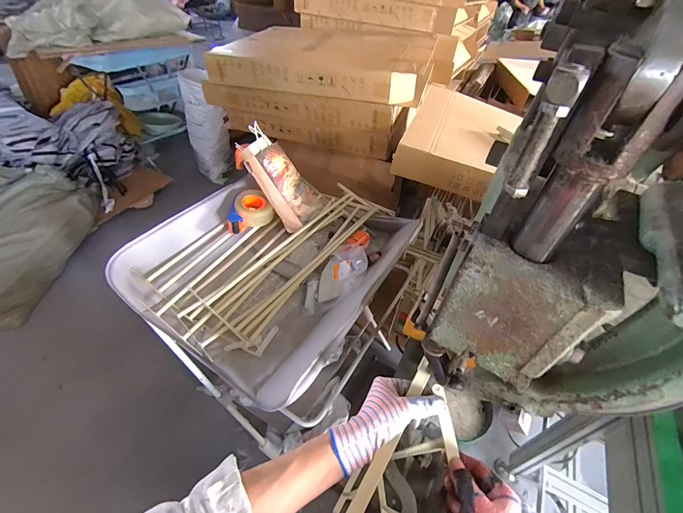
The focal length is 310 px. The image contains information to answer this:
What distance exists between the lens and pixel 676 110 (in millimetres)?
156

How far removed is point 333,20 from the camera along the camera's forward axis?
171.7cm

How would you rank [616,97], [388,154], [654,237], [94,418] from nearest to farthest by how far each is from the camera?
[616,97] → [654,237] → [388,154] → [94,418]

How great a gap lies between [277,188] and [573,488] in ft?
5.533

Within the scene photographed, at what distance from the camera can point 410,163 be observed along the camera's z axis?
1.082 m

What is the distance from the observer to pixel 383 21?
5.434 ft

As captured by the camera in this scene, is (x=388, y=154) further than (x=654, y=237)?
Yes

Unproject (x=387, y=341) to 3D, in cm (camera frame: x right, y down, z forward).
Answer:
(25.4, 47.4, 175.2)

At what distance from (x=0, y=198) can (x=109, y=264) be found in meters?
1.665

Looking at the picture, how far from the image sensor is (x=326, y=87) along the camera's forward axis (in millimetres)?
1203

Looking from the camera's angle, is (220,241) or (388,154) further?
(388,154)

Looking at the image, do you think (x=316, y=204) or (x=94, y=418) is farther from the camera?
(x=94, y=418)

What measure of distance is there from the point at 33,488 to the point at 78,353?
715 millimetres

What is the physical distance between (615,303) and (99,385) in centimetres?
234.5

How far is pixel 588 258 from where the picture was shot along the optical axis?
0.242 metres

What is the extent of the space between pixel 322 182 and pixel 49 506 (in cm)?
225.3

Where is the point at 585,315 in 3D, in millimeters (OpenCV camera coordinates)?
(166, 40, 214)

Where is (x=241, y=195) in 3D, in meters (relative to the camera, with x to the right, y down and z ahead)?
(-0.342, -0.208, 1.067)

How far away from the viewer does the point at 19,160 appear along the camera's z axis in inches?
75.31

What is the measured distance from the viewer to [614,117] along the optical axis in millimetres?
169

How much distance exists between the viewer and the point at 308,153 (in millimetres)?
1488

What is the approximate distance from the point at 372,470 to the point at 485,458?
4.744 feet

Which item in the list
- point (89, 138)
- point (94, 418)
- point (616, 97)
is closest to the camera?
point (616, 97)
